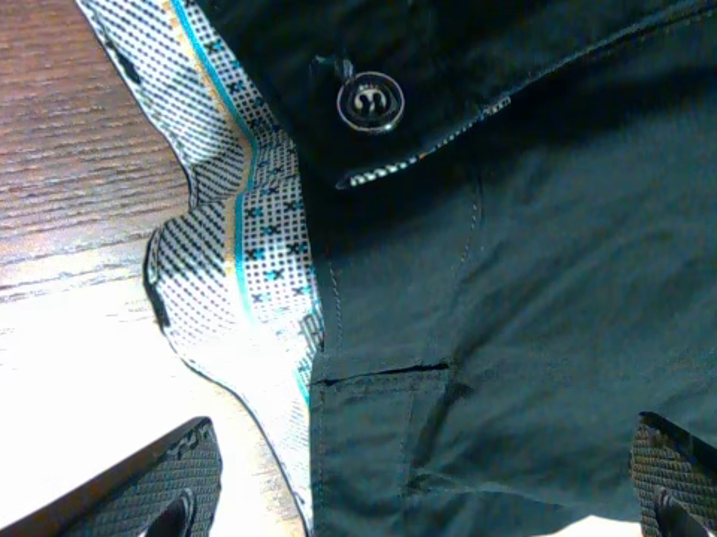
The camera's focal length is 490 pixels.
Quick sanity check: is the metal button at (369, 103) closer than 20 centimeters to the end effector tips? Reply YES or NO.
YES
